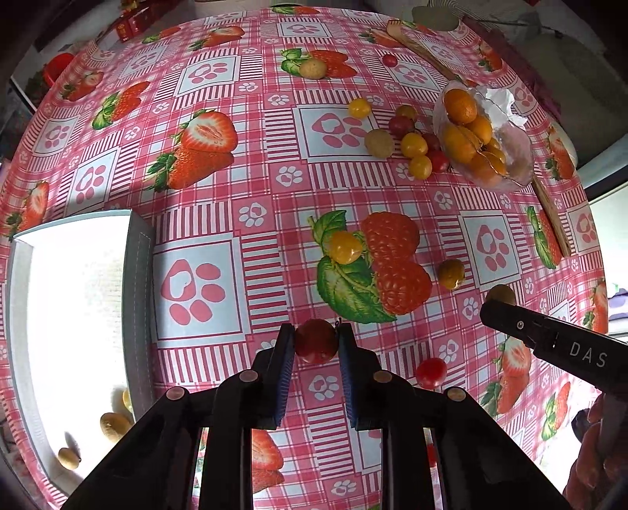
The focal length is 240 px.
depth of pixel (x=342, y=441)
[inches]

5.4

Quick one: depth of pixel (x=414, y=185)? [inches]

7.2

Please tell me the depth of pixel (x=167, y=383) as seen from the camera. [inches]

5.2

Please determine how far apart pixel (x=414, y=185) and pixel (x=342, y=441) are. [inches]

8.1

